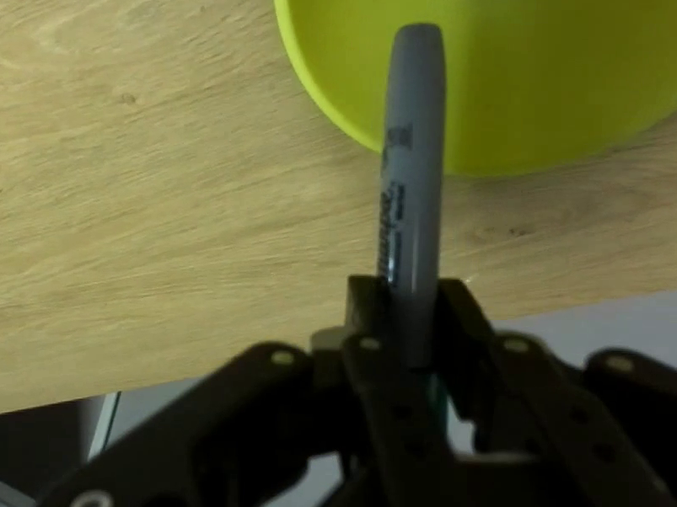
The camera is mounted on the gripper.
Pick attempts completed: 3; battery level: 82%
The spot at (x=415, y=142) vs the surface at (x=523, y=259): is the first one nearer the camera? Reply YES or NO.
YES

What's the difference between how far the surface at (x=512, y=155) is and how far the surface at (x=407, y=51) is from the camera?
9.7 centimeters

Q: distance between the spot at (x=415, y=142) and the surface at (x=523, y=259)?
27.4 centimeters

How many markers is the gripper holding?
The gripper is holding one marker.

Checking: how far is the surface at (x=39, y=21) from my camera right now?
30.5 centimeters

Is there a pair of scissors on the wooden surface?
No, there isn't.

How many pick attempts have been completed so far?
So far, 3 pick attempts have been completed.

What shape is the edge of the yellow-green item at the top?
Curved and rounded

